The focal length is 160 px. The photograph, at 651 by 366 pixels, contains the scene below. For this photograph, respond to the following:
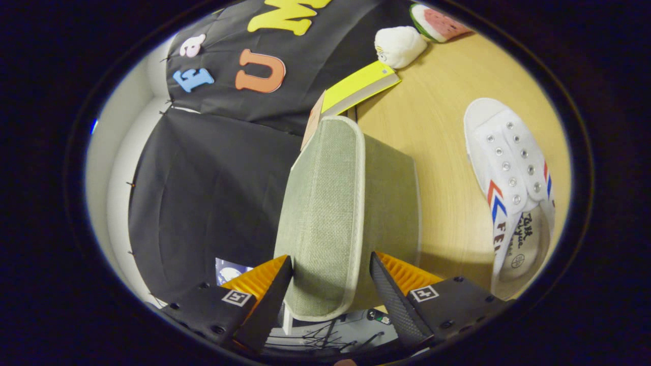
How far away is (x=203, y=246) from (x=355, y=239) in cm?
115.7

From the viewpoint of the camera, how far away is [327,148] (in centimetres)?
15.8

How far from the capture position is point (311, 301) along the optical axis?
0.357 ft

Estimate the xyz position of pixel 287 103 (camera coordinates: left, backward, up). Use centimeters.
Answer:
(24.3, -78.9, 53.6)

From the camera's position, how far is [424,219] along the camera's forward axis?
209 mm

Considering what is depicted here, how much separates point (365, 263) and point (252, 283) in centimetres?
10.5

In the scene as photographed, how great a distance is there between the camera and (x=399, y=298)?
6.5 cm

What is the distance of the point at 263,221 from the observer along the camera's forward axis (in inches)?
37.06

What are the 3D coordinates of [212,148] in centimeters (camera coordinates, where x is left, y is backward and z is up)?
(77.0, -84.1, 29.1)

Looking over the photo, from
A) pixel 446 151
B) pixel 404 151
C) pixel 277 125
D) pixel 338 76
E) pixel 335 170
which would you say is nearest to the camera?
pixel 335 170

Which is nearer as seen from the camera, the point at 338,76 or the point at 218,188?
the point at 338,76

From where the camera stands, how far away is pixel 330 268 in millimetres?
118

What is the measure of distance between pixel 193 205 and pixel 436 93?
128.6 cm

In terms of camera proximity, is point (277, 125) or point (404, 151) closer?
point (404, 151)

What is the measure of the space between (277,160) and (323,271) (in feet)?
3.153

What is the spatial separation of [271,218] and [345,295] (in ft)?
3.086

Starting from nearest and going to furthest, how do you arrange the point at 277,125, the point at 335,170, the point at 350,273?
the point at 350,273 → the point at 335,170 → the point at 277,125

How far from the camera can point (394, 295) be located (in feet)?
0.235

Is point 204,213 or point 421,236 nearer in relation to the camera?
point 421,236

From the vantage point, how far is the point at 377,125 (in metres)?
0.405

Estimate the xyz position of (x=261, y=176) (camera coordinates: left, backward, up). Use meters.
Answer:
(0.426, -0.948, 0.076)

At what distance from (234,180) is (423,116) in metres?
1.010

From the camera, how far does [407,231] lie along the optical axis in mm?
185
